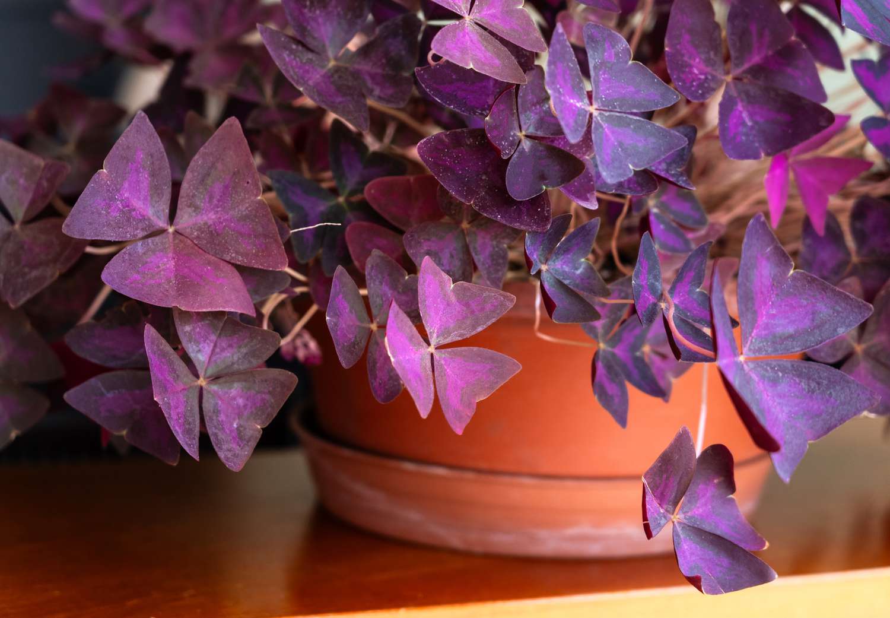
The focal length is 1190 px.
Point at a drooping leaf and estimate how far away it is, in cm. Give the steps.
Position in the image: (784, 382)
Edges: (757, 216), (790, 477)
Apparent size = √((790 − 757)² + (477 − 216)²) = 263 px
Real size ≈ 8.0 cm
Depth = focal length × real size ÷ apparent size = 1190 × 8.0 ÷ 263 = 36.2 cm
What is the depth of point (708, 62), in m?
0.408
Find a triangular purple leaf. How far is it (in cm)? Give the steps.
Position in the image: (127, 411)
Edges: (86, 381), (178, 450)
Apparent size = √((178 − 86)² + (450 − 381)²) = 115 px
Real size ≈ 4.0 cm
Depth = focal length × real size ÷ apparent size = 1190 × 4.0 ÷ 115 = 41.4 cm
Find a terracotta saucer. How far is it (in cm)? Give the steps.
Position in the image: (493, 504)
Edges: (315, 482), (749, 511)
Apparent size = √((749 − 315)² + (511 − 482)²) = 435 px
Real size ≈ 18.2 cm
Depth = focal length × real size ÷ apparent size = 1190 × 18.2 ÷ 435 = 49.8 cm
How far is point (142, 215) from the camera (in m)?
0.376
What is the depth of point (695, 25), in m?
0.407
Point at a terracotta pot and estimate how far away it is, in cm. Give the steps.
Position in the image: (512, 452)
Edges: (312, 455), (761, 452)
Apparent size = √((761 − 312)² + (455 − 452)²) = 449 px
Real size ≈ 18.5 cm
Depth = focal length × real size ÷ apparent size = 1190 × 18.5 ÷ 449 = 49.0 cm
